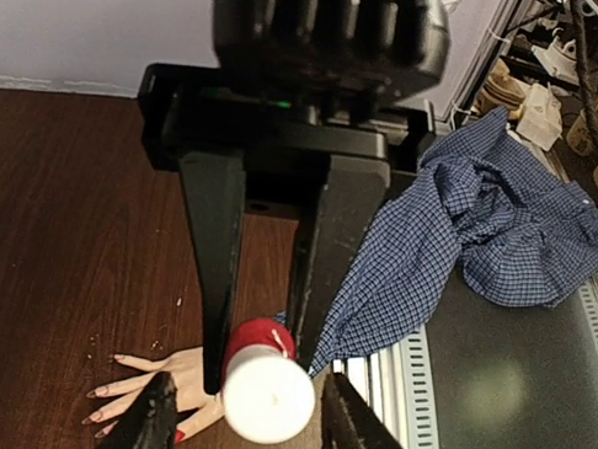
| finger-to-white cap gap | 3.8 centimetres |
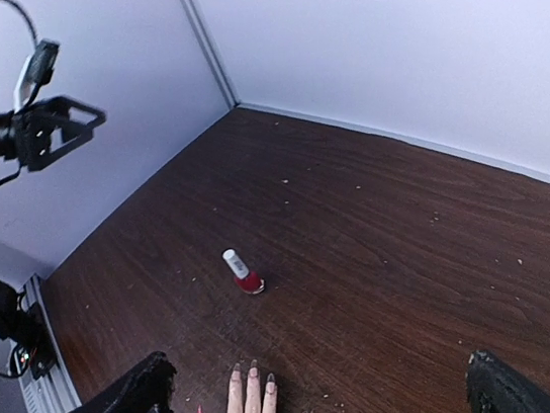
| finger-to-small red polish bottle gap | 36.2 centimetres |
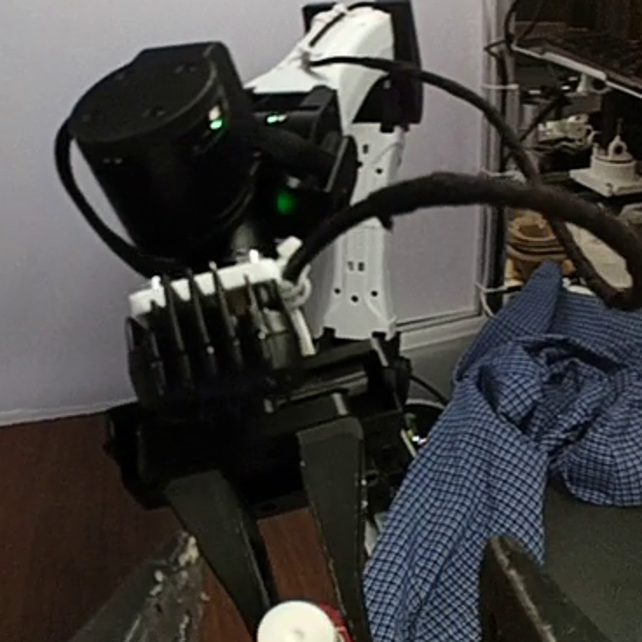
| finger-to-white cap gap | 2.4 centimetres |
